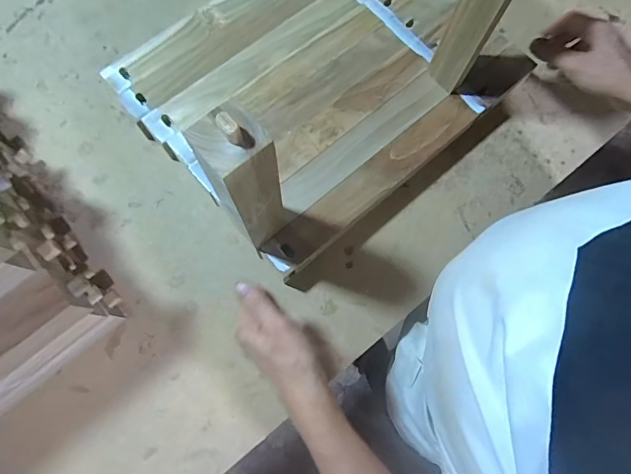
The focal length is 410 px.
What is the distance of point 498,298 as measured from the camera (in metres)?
0.291

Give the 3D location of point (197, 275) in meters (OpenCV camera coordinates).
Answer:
(-0.148, 0.048, 0.511)

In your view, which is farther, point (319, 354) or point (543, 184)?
point (543, 184)

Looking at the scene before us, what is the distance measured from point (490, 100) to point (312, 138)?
0.788 ft

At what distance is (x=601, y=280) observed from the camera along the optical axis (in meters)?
0.242

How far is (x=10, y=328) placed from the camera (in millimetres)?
360

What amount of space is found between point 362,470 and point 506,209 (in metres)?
0.383

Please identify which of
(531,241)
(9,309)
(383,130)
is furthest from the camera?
(383,130)

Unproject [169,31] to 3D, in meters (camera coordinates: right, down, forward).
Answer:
(-0.199, -0.280, 0.556)

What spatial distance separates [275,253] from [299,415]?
0.183 m

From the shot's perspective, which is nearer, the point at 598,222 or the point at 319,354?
the point at 598,222

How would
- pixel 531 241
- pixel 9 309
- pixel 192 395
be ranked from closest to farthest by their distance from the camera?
1. pixel 531 241
2. pixel 9 309
3. pixel 192 395

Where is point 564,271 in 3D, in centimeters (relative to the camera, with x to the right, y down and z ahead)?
(16.1, 2.2, 26.4)

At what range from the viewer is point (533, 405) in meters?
0.232

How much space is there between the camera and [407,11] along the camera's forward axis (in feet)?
1.877

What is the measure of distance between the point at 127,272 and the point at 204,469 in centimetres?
24.6

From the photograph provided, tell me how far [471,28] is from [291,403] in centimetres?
43.4

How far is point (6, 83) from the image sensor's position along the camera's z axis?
0.572m

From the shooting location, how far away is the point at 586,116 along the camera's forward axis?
0.591 m

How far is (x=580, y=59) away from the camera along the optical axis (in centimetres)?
45.1

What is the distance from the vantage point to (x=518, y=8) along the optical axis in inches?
24.48
